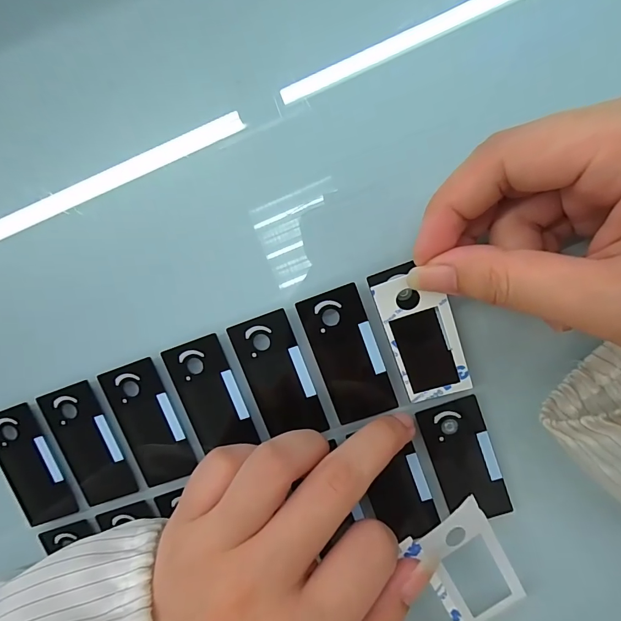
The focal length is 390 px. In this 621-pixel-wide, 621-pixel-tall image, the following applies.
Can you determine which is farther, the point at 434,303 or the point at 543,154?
the point at 434,303

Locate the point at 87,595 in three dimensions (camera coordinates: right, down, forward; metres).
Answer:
(-0.080, 0.102, 0.141)

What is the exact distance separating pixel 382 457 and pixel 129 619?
10.4cm

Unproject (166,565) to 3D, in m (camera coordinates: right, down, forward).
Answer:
(-0.053, 0.094, 0.144)

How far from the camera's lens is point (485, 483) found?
7.07 inches

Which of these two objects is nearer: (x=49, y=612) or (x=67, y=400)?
(x=49, y=612)

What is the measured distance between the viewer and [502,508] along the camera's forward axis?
181 millimetres

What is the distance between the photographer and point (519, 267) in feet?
0.410

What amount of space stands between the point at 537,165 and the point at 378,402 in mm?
111

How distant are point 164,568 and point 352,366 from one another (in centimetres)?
10.5

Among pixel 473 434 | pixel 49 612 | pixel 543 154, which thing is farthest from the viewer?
pixel 473 434

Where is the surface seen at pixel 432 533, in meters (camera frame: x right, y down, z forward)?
(0.050, 0.092, 0.162)

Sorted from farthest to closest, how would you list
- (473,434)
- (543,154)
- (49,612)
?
(473,434) > (49,612) > (543,154)

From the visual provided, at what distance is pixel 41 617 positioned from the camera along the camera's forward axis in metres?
0.136

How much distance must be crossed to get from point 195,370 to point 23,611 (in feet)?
0.331

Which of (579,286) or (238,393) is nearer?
(579,286)

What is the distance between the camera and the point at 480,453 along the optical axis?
7.01 inches

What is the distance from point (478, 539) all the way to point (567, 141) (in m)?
0.156

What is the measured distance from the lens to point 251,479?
12.9 cm

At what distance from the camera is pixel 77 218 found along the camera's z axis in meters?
1.797

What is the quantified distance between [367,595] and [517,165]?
0.472 feet

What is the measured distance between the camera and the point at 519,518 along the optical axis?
19.5 cm

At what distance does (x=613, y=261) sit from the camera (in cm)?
11.2
